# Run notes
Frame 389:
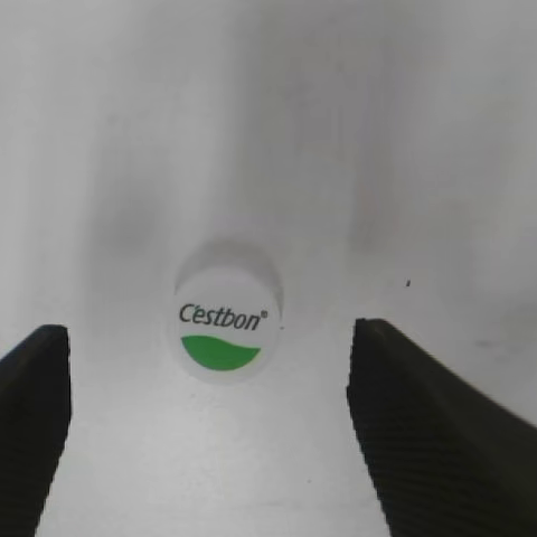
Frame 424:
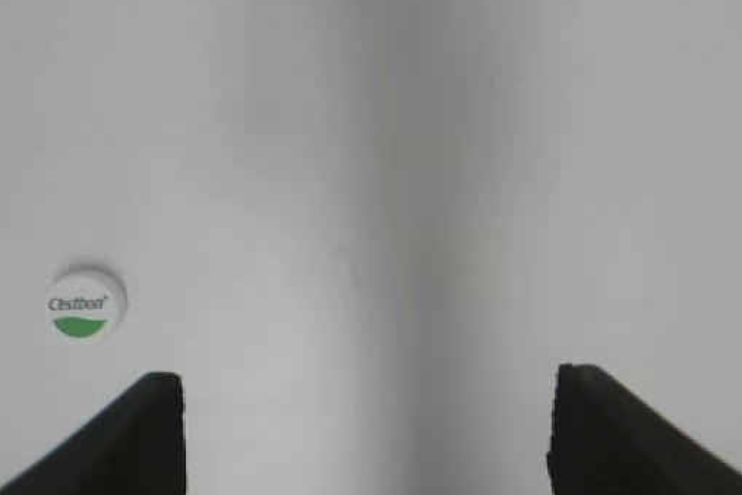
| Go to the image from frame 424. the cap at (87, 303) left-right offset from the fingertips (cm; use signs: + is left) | 11.4 |
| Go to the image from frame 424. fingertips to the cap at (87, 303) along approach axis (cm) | 17.0 |
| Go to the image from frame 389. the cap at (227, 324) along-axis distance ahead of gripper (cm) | 1.4 |
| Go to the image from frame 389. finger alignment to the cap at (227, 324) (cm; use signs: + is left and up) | -0.4, 0.1 |
